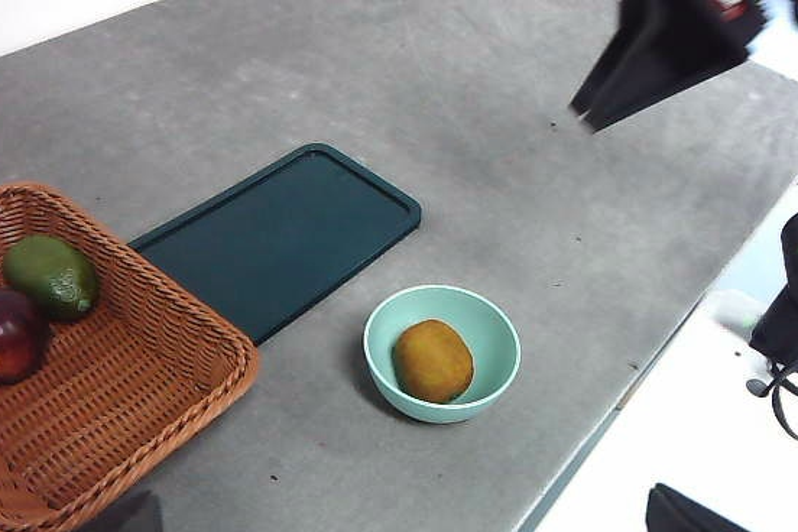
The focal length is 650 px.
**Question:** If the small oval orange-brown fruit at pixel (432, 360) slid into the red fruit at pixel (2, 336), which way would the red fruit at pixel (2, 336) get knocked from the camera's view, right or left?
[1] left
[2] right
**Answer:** [1] left

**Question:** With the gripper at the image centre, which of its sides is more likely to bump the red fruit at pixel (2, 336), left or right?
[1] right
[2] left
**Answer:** [2] left

